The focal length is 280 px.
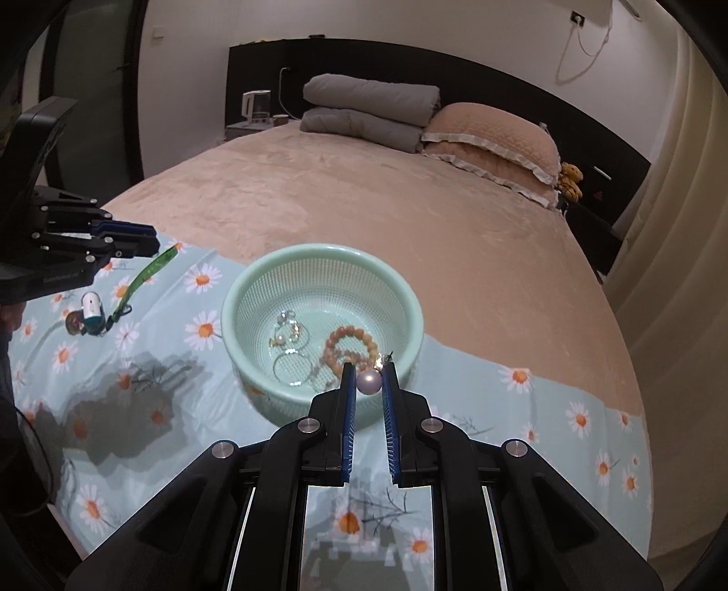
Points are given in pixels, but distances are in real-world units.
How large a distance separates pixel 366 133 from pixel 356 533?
4.486 feet

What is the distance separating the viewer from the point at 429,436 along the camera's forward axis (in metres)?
0.073

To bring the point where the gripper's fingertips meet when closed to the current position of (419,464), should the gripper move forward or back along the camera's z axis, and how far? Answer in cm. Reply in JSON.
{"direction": "back", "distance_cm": 6.2}

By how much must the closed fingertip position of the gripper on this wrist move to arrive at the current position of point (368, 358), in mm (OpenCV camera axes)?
(5, 31, 201)

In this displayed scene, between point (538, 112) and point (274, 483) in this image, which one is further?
point (538, 112)

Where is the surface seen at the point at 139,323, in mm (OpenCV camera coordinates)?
(-312, 29, 297)

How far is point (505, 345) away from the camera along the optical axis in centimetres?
38.4

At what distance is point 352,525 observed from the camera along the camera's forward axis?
0.202m

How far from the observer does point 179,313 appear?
0.324 meters

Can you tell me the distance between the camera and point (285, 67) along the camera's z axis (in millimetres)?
1322

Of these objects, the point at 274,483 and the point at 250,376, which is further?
the point at 250,376

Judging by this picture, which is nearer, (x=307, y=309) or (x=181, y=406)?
(x=181, y=406)

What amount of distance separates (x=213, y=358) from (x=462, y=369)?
310 millimetres

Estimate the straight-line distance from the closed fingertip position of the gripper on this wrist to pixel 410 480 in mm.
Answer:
66

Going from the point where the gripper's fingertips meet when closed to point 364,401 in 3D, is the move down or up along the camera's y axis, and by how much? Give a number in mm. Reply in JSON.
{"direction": "down", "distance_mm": 73}

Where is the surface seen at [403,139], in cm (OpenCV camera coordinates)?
(18.1, -73.3, 110.5)

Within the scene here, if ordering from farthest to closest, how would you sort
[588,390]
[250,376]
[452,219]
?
1. [452,219]
2. [588,390]
3. [250,376]

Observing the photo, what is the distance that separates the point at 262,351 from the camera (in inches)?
12.55

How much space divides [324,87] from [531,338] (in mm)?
1340

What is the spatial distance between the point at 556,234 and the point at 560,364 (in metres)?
0.663

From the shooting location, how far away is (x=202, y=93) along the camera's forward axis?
54.21 inches

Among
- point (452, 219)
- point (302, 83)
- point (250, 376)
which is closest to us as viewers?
point (250, 376)

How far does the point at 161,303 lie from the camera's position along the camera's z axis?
32.6 centimetres

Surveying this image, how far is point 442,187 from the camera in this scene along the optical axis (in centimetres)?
83.9

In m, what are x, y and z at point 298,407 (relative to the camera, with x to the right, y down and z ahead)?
(-0.070, 0.113, 0.281)

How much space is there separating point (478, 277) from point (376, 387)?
44.4 cm

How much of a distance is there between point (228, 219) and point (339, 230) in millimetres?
228
